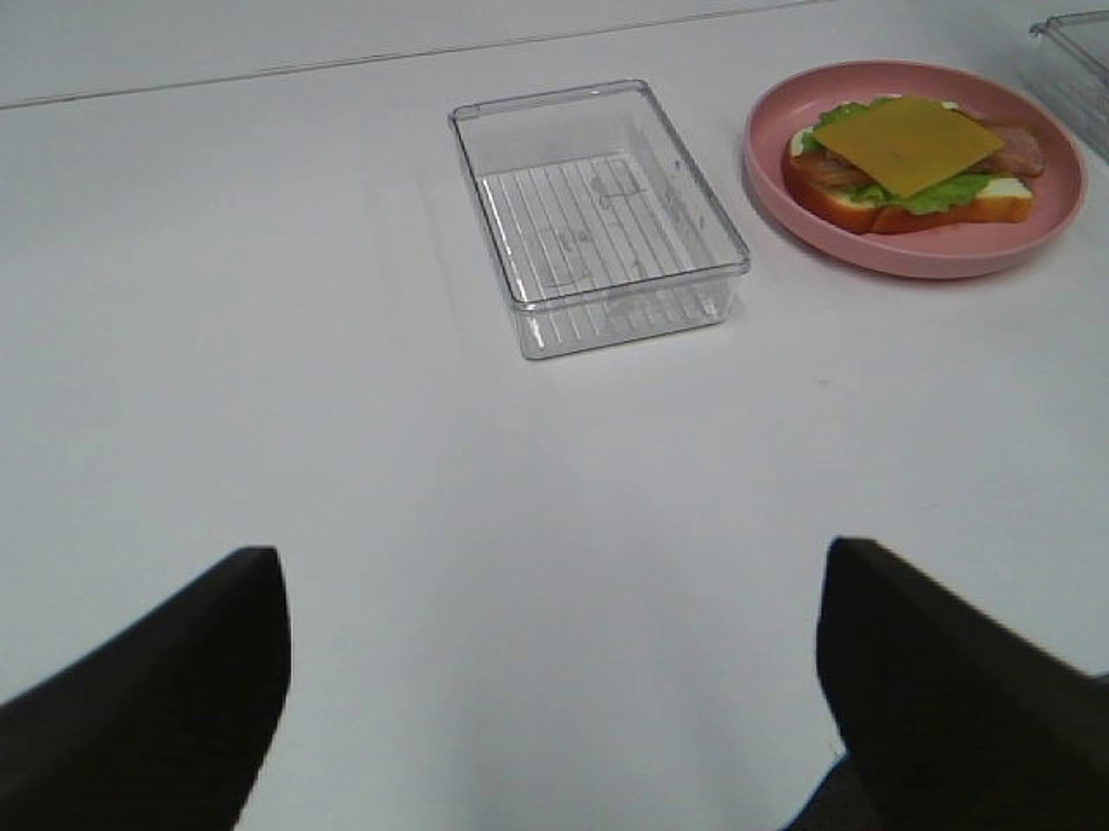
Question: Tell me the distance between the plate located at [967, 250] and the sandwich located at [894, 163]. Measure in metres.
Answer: 0.069m

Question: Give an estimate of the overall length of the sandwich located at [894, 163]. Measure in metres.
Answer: 0.161m

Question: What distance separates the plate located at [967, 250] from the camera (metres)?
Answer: 0.524m

